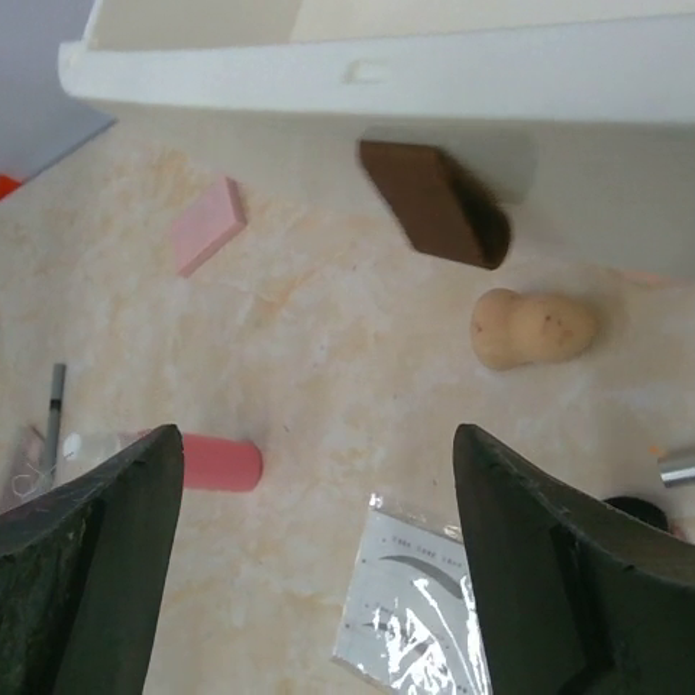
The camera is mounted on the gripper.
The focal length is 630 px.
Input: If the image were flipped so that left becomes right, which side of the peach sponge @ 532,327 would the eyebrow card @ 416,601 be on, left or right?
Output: right
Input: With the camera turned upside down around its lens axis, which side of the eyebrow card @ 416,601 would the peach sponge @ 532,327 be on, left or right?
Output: left
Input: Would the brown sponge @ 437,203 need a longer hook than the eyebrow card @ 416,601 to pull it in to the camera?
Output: no
